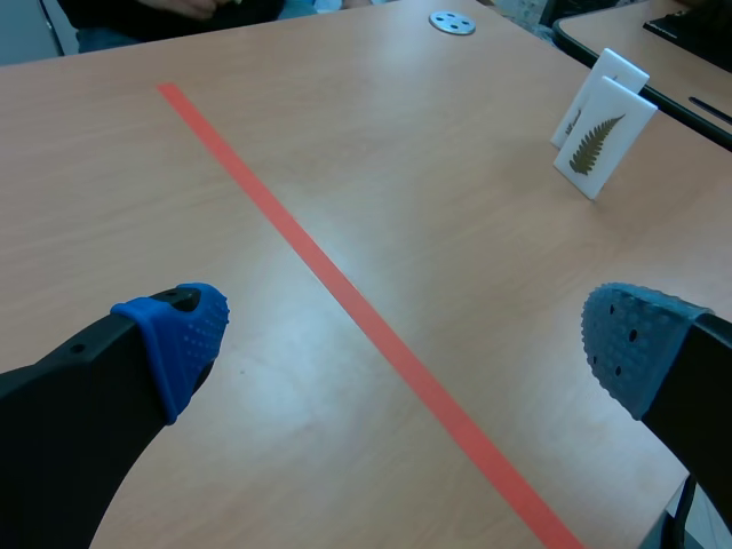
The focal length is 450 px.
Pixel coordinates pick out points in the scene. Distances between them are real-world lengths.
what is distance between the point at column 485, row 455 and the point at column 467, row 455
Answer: 1.3 centimeters
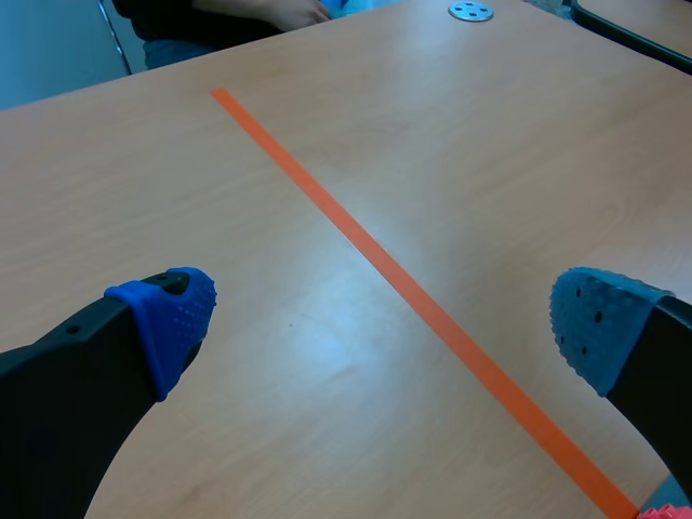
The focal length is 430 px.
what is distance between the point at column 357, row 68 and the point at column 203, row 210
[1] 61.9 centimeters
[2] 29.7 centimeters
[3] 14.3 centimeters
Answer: [2] 29.7 centimeters
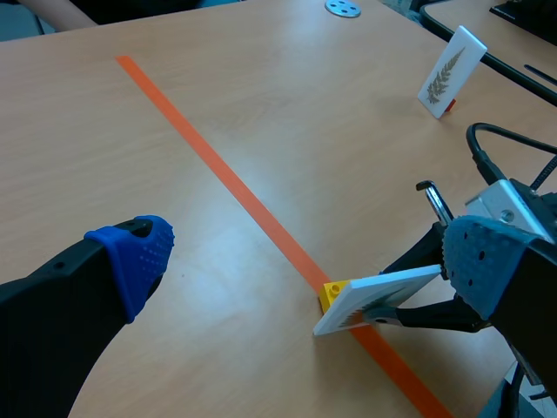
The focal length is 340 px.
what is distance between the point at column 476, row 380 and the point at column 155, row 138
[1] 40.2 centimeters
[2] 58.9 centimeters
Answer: [1] 40.2 centimeters
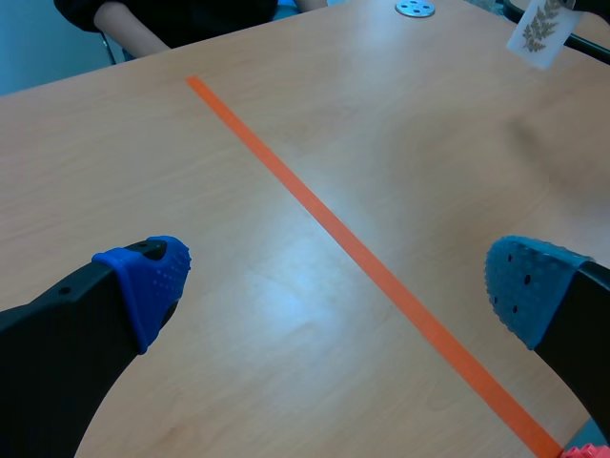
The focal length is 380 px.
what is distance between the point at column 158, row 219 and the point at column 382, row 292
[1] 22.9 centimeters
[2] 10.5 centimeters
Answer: [1] 22.9 centimeters
